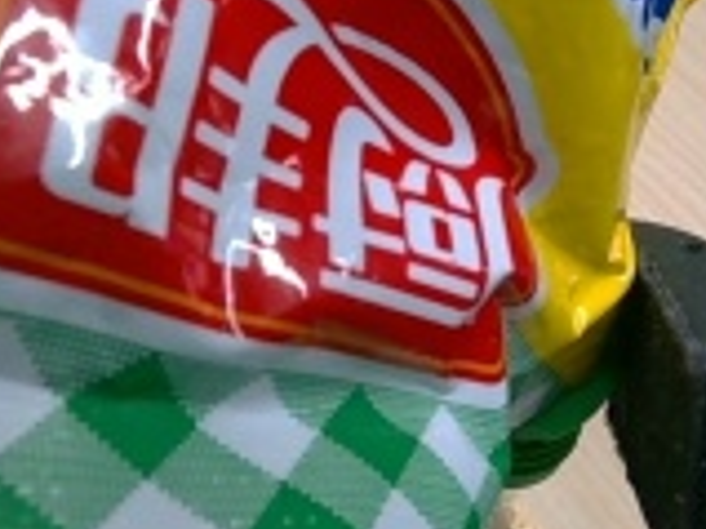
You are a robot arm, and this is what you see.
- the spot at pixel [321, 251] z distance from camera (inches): 2.6
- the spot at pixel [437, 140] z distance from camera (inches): 2.8
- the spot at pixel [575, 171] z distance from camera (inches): 3.2
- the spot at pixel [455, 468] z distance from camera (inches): 2.9
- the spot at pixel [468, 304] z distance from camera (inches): 2.9
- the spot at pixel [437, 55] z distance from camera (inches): 2.8
